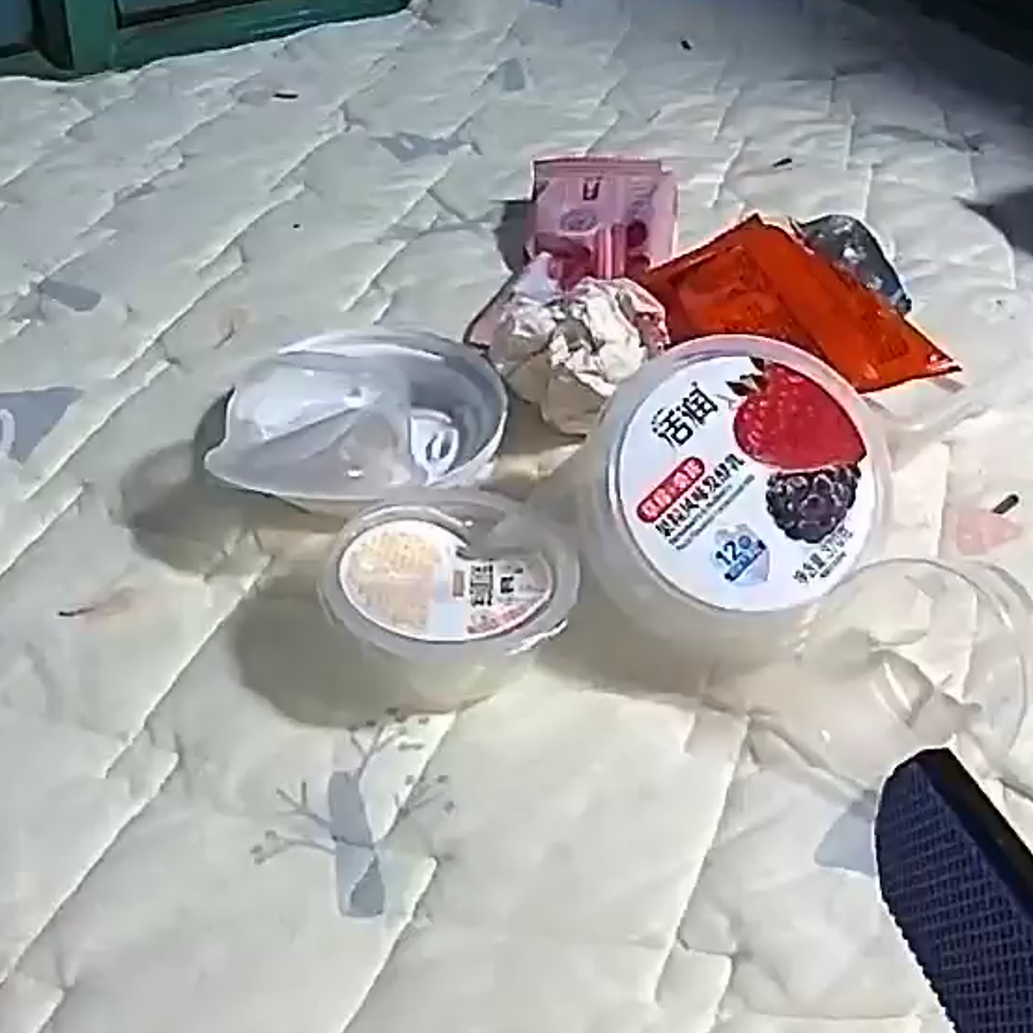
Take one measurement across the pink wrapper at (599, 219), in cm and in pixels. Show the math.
Real size ≈ 6.7 cm
Edges: (523, 219), (677, 219)
Size in pixels = 677 − 523 = 154 px
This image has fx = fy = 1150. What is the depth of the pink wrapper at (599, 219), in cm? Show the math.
Distance from the camera = focal length × real size ÷ size in pixels = 1150 × 6.7 ÷ 154 = 50.0 cm
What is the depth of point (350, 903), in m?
0.266
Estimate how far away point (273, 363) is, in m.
0.417
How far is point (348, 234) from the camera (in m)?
0.525
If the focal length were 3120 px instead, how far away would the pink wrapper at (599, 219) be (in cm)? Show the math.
Distance from the camera = focal length × real size ÷ size in pixels = 3120 × 6.7 ÷ 154 = 135.7 cm
